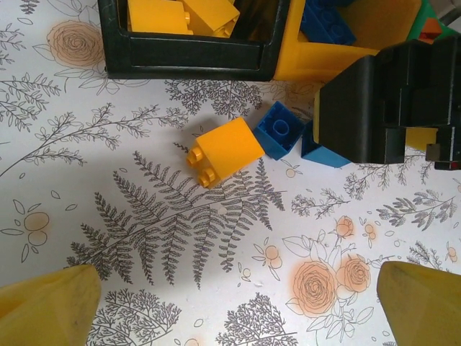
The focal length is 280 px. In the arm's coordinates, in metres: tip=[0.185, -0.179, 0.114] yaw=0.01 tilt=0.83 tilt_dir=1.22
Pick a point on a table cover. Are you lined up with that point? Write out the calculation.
Table cover: at (144, 238)
Where the gripper would land, going straight down: (182, 270)
Gap right in the picture ≈ -0.026 m
Gap up in the picture ≈ 0.021 m
Picture right, in the arm's axes = (cos(yaw), sin(yaw)) = (cos(0.01), sin(0.01)) = (1.000, 0.010)
Picture up, in the arm's axes = (-sin(yaw), cos(yaw)) = (-0.010, 1.000)
Move = gap right × picture right + gap up × picture up = -0.026 × (1.000, 0.010) + 0.021 × (-0.010, 1.000) = (-0.026, 0.021) m
Goal = tip + move = (0.185, -0.179) + (-0.026, 0.021) = (0.159, -0.158) m
Length of the move = √((-0.026)² + 0.021²) = 0.033 m
Lined up (within 0.02 m)? 0.033 ≥ 0.02, so no
